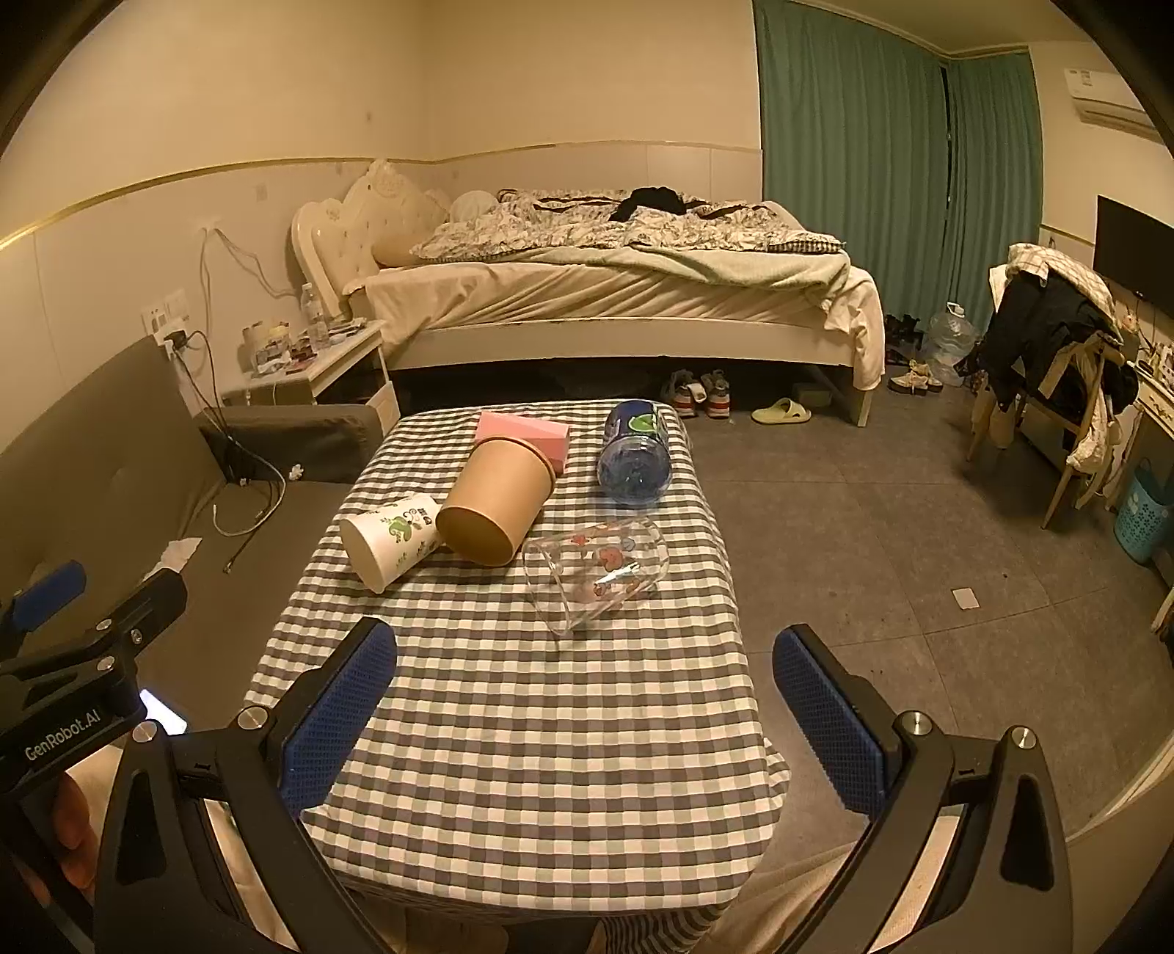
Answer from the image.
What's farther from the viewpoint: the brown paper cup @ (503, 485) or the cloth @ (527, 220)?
Comparing the brown paper cup @ (503, 485) with the cloth @ (527, 220), the object at greater depth is the cloth.
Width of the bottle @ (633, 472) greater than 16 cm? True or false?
false
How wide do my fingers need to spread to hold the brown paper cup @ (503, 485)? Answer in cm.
The brown paper cup @ (503, 485) has a width of 7.3 cm.
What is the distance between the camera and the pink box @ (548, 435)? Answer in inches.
Along the camera's viewing axis, the pink box @ (548, 435) is 18.5 in out.
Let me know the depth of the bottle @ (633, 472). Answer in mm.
Relative to the camera, the bottle @ (633, 472) sits at a depth of 427 mm.
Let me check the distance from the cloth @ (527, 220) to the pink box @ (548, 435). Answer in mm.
Between the cloth @ (527, 220) and the pink box @ (548, 435), the distance is 1558 mm.
